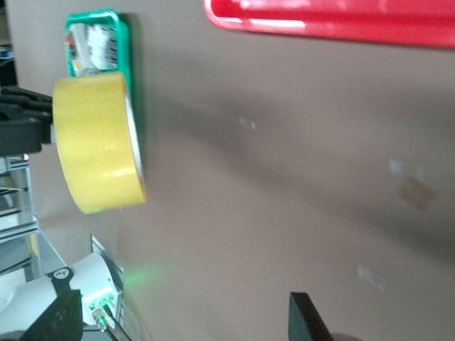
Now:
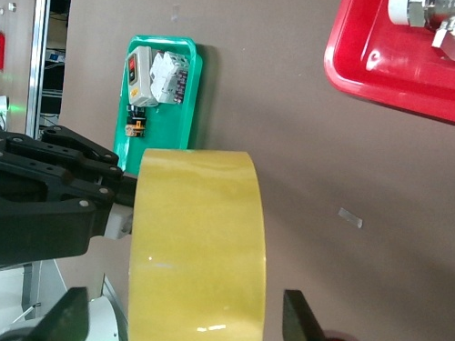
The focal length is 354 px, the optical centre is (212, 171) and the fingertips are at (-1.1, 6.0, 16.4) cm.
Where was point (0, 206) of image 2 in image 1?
out of view
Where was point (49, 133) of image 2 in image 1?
[4, 90]
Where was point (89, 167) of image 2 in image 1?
[35, 105]
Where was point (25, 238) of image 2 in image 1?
[0, 140]
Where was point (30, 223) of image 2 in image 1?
[1, 131]
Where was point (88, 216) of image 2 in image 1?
[36, 126]
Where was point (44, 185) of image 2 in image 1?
[6, 116]
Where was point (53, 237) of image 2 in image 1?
[17, 140]
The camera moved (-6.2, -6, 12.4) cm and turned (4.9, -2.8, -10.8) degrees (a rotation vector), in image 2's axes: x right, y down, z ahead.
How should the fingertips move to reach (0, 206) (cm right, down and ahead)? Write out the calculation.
Match in image 1: out of view, so can't triangulate
Estimated depth ~ 15.3 cm
Right of the camera ~ -9.3 cm
Down from the camera ~ 1.6 cm
From the fingertips = (right, down, depth) - fingertips = (-9.3, 1.6, 15.3) - (-1.1, 6.0, 16.4) = (-8.2, -4.4, -1.1) cm
Would closing now pinch that exact spot? no
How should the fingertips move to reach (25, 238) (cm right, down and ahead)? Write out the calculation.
Match in image 1: (0, 140)
Lens distortion: small
With the camera's turn undone = (0, 140) rotated by (-4.9, 2.8, 10.8) degrees = (31, 134)
Parallax in y = 134 - 238 = -104 px
Pixels from centre = 134 - 171 = -37 px
Depth = (focal length * move down - pixels from centre * move ahead) / parallax = (354 * (-6) - (-37) * 12.4) / (-104) = (-2124 - (-458.8)) / (-104) = -1665.2 / (-104) = 16.0 cm
Right of the camera ~ -8.6 cm
Down from the camera ~ 3.1 cm
From the fingertips = (right, down, depth) - fingertips = (-8.6, 3.1, 16.0) - (-1.1, 6.0, 16.4) = (-7.5, -2.9, -0.4) cm
Would closing now pinch that exact spot? no
